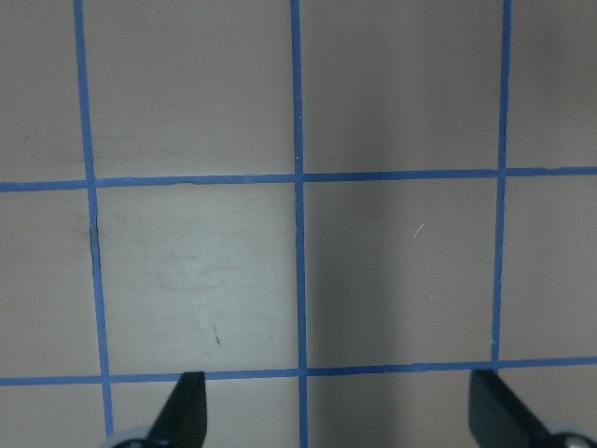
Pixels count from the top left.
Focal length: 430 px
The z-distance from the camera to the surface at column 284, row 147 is 19.8 inches.
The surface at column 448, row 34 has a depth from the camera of 19.4 inches.
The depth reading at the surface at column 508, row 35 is 19.5 inches.
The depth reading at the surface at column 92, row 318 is 20.4 inches.
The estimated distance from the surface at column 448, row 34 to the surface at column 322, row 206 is 9.6 inches.
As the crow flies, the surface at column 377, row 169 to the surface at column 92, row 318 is 15.1 inches.
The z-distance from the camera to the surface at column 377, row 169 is 20.0 inches.
